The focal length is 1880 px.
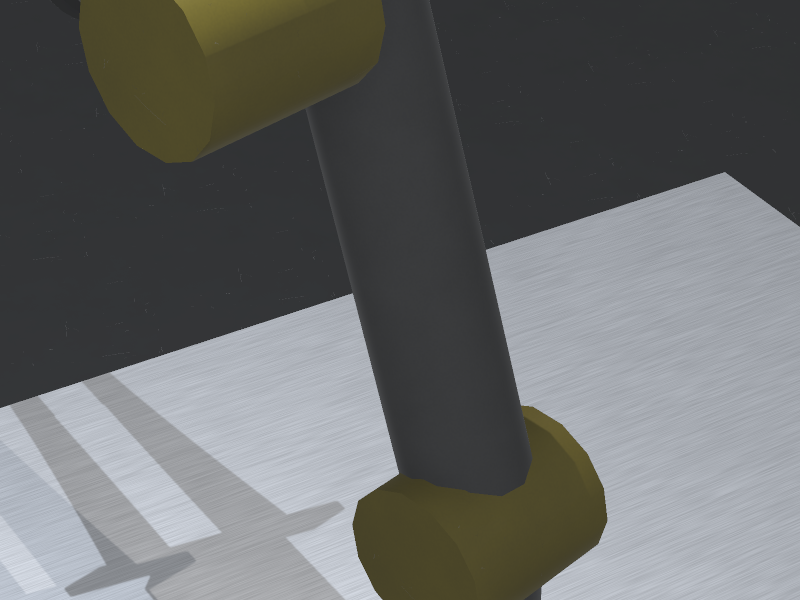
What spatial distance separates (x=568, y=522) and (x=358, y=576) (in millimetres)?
228

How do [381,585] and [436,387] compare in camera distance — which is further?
[381,585]

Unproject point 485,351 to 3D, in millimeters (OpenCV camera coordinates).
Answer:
(29, 17, 636)

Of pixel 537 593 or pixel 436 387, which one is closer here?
pixel 436 387

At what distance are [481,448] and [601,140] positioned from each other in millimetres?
1851

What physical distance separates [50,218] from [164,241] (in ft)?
0.502

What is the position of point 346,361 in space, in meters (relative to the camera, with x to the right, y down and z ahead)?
(-0.029, 0.033, 1.008)

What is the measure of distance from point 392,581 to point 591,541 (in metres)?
0.074

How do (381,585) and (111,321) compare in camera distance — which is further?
(111,321)

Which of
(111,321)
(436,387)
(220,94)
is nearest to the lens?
(220,94)

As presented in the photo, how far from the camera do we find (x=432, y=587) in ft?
2.155

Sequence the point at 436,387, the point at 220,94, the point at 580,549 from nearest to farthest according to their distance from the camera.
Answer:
the point at 220,94
the point at 436,387
the point at 580,549

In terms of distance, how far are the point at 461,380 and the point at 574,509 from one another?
7.0cm

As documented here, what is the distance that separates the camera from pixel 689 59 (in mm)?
2645

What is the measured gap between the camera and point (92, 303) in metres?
2.155

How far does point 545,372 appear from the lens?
3.285 feet

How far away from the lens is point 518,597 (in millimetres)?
662

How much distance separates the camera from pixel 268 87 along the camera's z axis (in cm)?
54.6

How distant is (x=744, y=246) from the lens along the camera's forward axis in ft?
3.612

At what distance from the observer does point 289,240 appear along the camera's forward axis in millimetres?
2264

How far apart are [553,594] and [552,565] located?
0.203 meters

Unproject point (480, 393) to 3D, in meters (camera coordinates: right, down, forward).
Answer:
(0.027, 0.032, 0.638)

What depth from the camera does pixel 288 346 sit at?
101.9cm
